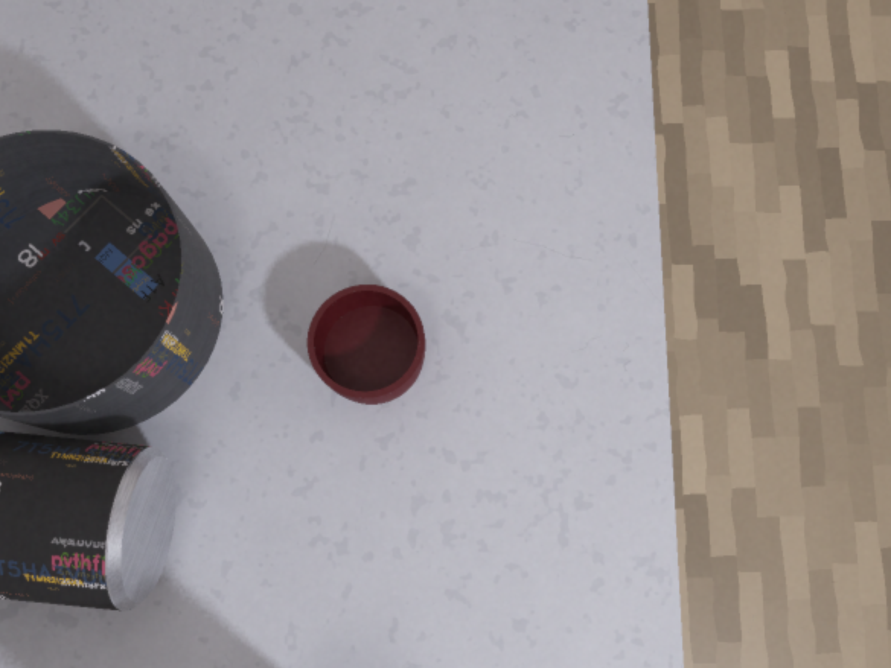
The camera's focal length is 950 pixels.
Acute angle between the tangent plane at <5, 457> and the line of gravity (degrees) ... 50°
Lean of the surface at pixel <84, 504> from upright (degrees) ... 79°
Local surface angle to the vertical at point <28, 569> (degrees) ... 53°
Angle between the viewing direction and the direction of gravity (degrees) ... 14°
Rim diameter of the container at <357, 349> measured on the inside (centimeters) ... 5 cm
